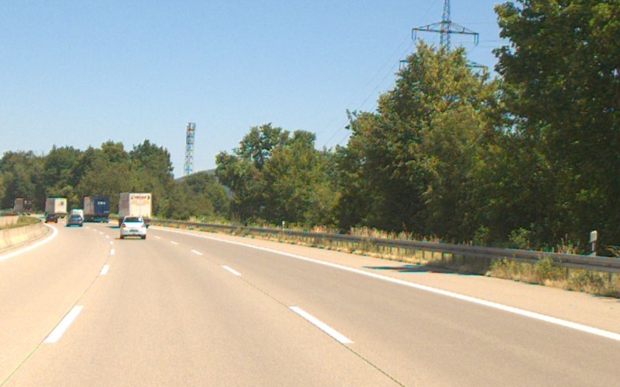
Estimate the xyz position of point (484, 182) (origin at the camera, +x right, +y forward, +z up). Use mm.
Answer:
(7487, 53000, 442)

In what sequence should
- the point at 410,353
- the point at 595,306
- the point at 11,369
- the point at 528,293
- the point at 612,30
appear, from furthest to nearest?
the point at 612,30 > the point at 528,293 > the point at 595,306 > the point at 410,353 > the point at 11,369

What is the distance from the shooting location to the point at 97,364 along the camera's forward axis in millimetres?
12497

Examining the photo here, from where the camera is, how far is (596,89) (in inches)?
1507

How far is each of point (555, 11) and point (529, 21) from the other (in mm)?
2018

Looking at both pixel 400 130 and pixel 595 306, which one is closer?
pixel 595 306

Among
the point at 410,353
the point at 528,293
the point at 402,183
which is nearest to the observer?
the point at 410,353

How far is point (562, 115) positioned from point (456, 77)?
28.2 meters

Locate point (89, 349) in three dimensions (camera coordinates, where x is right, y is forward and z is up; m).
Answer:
(-2.58, 13.95, -1.75)

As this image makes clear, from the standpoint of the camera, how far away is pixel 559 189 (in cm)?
4434

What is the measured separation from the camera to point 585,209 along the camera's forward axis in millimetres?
40046

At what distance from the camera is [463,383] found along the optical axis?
1148 centimetres

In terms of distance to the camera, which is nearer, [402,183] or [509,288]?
[509,288]

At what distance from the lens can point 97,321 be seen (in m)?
17.7

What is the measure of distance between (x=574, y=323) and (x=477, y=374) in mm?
6382

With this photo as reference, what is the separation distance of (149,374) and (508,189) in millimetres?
36935

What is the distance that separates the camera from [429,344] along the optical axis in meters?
15.1

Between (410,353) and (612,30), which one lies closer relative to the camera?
(410,353)

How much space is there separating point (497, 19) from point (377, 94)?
1140 inches

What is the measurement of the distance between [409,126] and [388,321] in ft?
148

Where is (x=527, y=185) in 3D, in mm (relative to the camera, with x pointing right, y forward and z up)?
(8613, 48855, 292)

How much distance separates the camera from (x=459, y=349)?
14497mm

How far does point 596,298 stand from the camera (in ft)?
78.7
